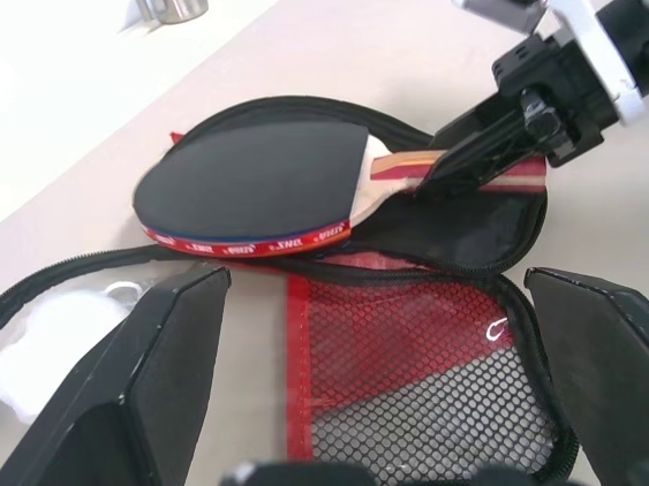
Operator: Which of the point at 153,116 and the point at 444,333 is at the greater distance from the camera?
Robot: point at 153,116
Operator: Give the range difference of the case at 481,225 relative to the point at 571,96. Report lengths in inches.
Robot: 1.8
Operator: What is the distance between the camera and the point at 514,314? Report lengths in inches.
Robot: 8.5
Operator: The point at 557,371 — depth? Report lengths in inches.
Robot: 3.5
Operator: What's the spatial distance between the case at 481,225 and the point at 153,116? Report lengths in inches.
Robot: 13.0
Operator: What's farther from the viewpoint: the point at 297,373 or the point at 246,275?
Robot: point at 246,275
